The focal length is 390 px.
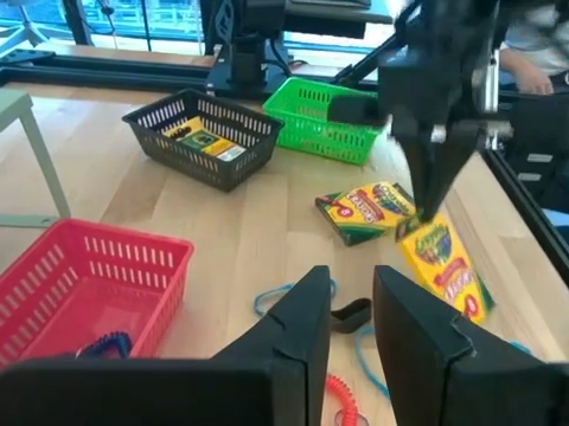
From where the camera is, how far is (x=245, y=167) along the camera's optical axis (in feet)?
1.465

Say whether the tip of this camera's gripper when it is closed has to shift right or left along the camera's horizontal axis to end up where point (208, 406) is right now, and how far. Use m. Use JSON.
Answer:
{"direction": "left", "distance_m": 0.026}

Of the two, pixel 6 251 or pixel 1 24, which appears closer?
pixel 6 251

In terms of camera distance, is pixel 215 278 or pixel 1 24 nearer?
pixel 215 278

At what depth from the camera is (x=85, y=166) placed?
0.469 metres

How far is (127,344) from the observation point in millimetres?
290

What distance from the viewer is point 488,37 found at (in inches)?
10.37

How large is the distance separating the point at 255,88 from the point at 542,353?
511 millimetres

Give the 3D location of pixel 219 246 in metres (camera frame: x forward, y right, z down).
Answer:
(0.380, -0.062, 0.033)

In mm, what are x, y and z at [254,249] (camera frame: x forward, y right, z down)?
(380, -29, 35)

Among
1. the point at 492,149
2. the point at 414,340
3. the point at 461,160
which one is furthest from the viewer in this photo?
the point at 492,149

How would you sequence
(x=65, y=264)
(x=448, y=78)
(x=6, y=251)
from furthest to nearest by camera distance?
1. (x=6, y=251)
2. (x=65, y=264)
3. (x=448, y=78)

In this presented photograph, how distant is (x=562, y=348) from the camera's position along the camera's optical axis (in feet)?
1.007

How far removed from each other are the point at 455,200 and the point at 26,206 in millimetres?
475

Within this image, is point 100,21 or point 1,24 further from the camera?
point 1,24

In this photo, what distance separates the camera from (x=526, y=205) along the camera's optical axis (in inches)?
17.72

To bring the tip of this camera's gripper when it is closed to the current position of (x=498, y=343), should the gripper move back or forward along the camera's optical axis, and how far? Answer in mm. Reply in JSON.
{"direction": "back", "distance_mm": 47}

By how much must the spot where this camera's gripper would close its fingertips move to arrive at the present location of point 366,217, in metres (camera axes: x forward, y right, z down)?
(0.297, 0.070, -0.016)

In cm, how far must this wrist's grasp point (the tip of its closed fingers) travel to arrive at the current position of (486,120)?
22.2

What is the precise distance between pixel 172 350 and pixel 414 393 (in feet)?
0.854

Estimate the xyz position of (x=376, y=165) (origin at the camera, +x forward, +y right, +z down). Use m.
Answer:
(0.506, 0.123, -0.064)

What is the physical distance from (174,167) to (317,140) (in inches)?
7.06

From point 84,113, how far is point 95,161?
0.131 metres

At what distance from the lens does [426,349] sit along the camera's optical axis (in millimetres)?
64

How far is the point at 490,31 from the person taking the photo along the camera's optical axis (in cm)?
26.2

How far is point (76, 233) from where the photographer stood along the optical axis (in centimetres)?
31.7

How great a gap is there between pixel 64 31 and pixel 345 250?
10.954ft
